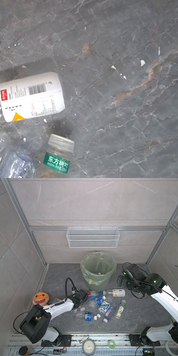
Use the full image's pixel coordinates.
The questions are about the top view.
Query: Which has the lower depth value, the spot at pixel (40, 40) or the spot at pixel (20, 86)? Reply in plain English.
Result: The spot at pixel (20, 86) sits closer.
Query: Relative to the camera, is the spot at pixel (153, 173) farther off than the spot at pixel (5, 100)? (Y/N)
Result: Y
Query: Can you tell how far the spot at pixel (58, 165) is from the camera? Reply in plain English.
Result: Depth: 344 mm.
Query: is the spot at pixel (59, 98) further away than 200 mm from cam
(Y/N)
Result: Y
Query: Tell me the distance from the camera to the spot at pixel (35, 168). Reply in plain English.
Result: The spot at pixel (35, 168) sits about 356 mm away.
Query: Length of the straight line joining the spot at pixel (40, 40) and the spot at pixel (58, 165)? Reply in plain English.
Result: I get 220 mm.
